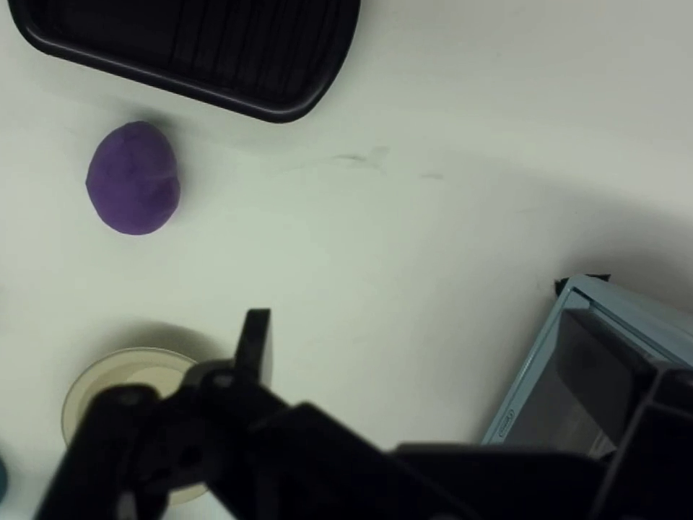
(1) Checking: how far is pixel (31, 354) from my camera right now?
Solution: about 47.6 cm
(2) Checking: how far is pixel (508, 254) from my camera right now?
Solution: about 47.2 cm
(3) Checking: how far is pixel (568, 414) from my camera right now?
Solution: about 42.4 cm
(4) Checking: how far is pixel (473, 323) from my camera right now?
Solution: about 48.7 cm
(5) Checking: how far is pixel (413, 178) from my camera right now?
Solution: about 45.2 cm
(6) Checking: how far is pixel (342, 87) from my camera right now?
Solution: about 43.1 cm
